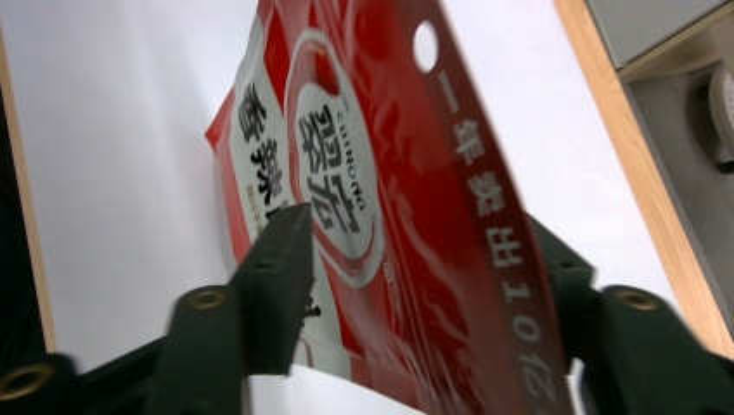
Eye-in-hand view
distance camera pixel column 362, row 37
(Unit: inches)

Around 3.8 inches.

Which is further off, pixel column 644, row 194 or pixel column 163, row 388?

Pixel column 644, row 194.

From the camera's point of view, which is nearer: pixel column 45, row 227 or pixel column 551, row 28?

Pixel column 45, row 227.

